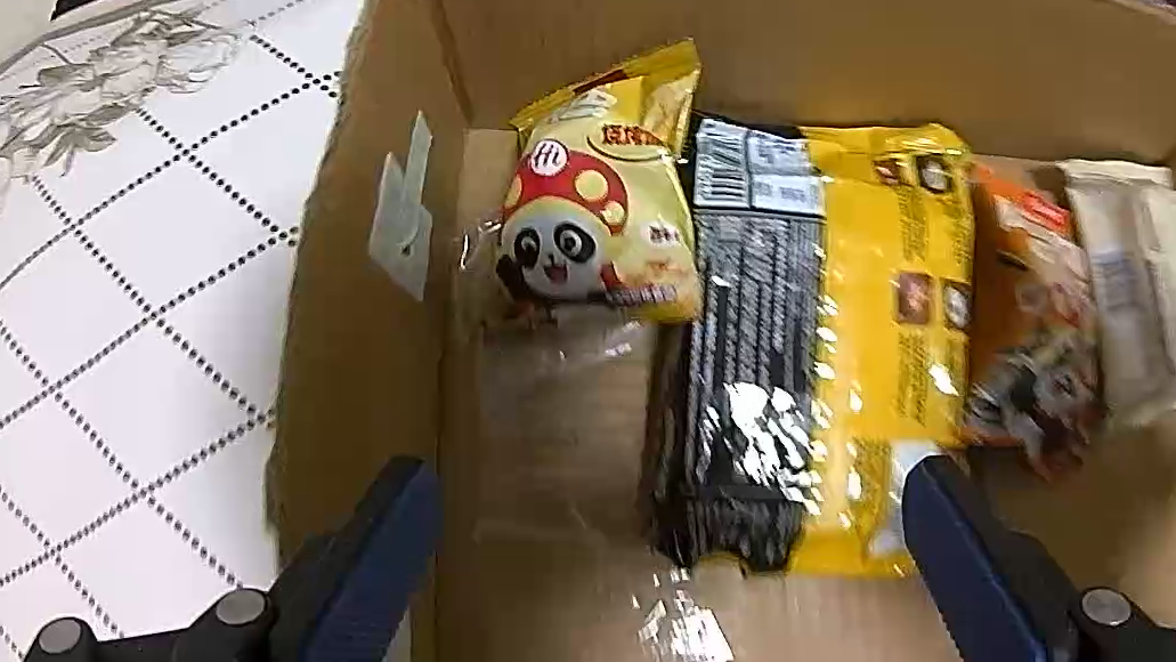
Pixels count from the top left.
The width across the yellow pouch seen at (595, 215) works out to 49 millimeters.
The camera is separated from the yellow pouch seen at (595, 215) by 198 millimeters.
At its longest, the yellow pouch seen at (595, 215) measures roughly 69 millimeters.
